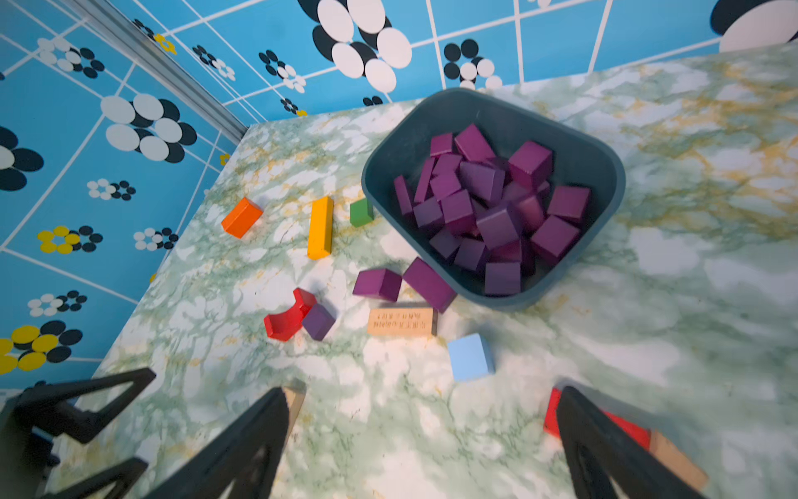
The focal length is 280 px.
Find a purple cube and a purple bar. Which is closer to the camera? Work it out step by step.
Purple cube: pixel (425, 281), depth ≈ 29.1 cm
Purple bar: pixel (569, 198), depth ≈ 25.1 cm
Comparison: 25.1 < 29.1
Closer to the camera: purple bar
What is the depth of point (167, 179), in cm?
59.8
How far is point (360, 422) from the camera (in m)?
0.269
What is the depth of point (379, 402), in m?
0.271
